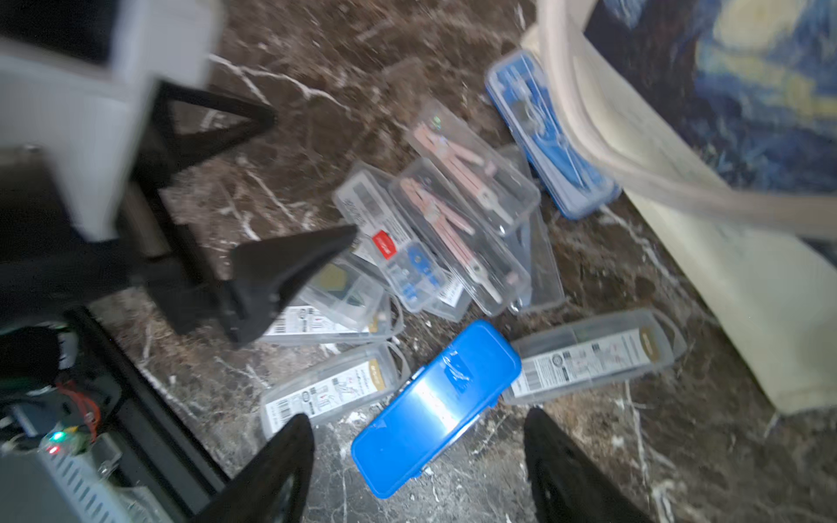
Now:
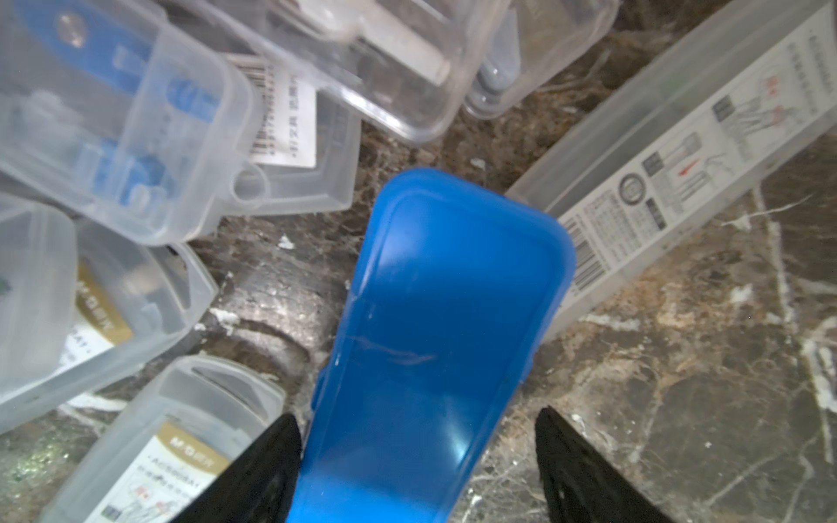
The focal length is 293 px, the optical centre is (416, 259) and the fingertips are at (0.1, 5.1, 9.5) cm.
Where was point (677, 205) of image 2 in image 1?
[574, 374]
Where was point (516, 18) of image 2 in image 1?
[531, 288]
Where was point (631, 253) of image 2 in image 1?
[552, 384]
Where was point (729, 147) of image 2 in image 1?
[597, 362]
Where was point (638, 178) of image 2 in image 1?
[560, 357]
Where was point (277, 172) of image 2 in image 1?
[443, 303]
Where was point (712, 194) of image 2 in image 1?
[589, 376]
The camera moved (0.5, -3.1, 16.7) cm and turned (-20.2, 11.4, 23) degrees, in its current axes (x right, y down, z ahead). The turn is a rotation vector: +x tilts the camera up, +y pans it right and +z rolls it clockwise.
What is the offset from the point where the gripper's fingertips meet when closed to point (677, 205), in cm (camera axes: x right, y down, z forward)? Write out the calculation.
Same point in image 1: (574, 374)
Lens distortion: small
Without the rotation = (574, 374) rotated by (20.2, -11.4, -23) degrees = (511, 212)
Disparity in x = 511 - 677 = -166 px
Pixels from centre = 511 - 416 = 95 px
Depth = (focal length · move right - pixels from centre · move ahead) / disparity = (293 · 0.5 - 95 · 16.7) / (-166) = (146.5 - 1586.5) / (-166) = -1440 / (-166) = 8.7 cm
Right of the camera = (x - centre x) · depth / focal length = (677 - 416) · 8.7 / 293 = 7.7 cm
Down from the camera = (y - centre y) · depth / focal length = (205 - 259) · 8.7 / 293 = -1.6 cm
Offset = (right, down, depth) - fingertips = (7.7, -1.6, 8.7) - (0.1, 5.1, 9.5) = (7.6, -6.7, -0.8) cm
Between the fingers? no
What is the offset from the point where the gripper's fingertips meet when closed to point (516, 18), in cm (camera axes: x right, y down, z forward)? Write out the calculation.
Same point in image 1: (531, 288)
Lens distortion: small, but non-square pixels can throw off triangulation
Depth ≈ 7.9 cm
Right of the camera ≈ 2.7 cm
Down from the camera ≈ -6.1 cm
Offset = (right, down, depth) - fingertips = (2.7, -6.1, 7.9) - (0.1, 5.1, 9.5) = (2.6, -11.2, -1.6) cm
Between the fingers? no
